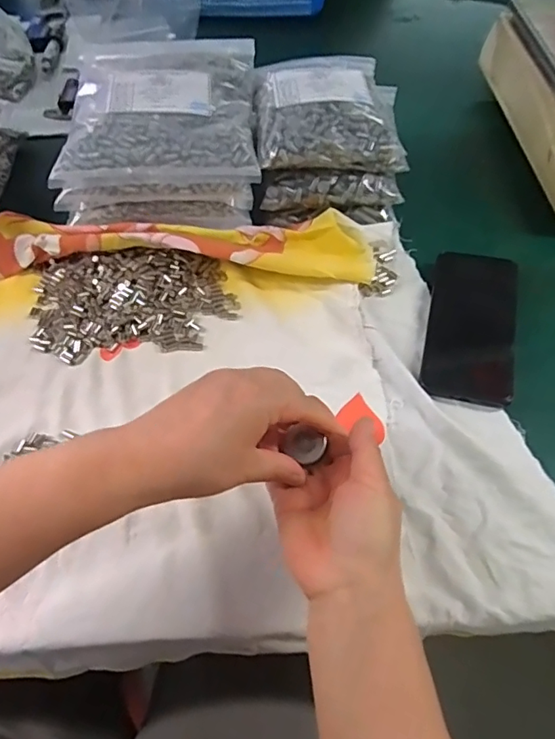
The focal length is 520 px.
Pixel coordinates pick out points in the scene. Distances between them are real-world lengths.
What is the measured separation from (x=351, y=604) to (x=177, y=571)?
14.1 cm

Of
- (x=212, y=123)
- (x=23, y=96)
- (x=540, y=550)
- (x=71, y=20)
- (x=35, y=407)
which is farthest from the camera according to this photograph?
(x=71, y=20)

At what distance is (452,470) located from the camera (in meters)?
0.41

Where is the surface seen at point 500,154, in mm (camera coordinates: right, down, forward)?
(288, -277, 675)

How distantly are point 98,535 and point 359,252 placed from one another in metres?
0.34

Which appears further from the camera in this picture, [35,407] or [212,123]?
[212,123]

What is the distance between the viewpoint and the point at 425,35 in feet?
2.64

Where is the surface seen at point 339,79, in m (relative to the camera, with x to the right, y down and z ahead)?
(0.064, -0.299, 0.538)

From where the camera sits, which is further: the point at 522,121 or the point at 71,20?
the point at 71,20

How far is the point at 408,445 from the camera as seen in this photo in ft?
1.39

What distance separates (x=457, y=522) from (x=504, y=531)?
0.106 ft

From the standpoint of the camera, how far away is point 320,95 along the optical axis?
51.6 centimetres

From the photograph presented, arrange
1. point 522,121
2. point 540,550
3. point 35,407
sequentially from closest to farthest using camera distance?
point 540,550
point 35,407
point 522,121

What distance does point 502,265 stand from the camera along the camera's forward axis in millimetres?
493

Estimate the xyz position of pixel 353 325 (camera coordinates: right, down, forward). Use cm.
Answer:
(7.0, -4.0, 47.9)

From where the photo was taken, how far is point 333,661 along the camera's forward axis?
0.28m

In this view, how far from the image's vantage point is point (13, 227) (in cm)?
53.6

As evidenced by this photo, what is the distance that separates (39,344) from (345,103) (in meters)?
0.38

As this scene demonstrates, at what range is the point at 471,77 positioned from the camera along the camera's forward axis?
29.02 inches

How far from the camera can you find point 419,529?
38.2 cm

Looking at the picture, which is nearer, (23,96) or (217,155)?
(217,155)

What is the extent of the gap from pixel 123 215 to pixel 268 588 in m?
0.38

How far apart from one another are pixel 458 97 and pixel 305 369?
0.51 m
